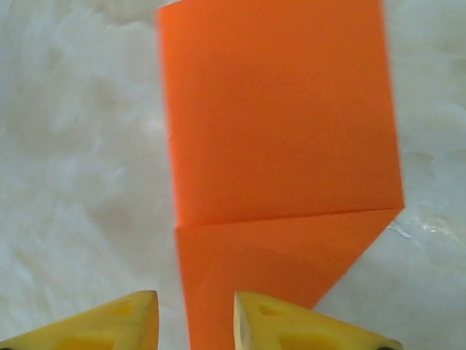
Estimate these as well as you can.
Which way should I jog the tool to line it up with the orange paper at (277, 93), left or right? Right, judging by the image.
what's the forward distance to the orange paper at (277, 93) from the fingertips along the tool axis Roughly 9.7 centimetres.
